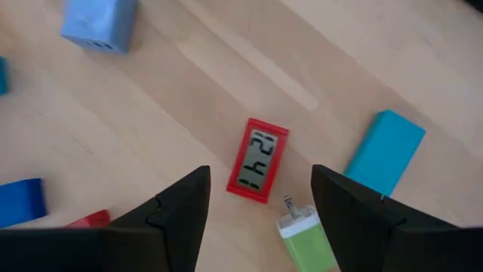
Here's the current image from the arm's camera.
> Checking alignment with the teal block: does the arm go left or right?
Right
> remaining TCP advance to the green plug?
Approx. 0.040 meters
> Is the green plug within 0.035 meters of the gripper's line of approach?
No
> Are you pointing at the digit display closely enough that the miss is under 0.01 meters?
No
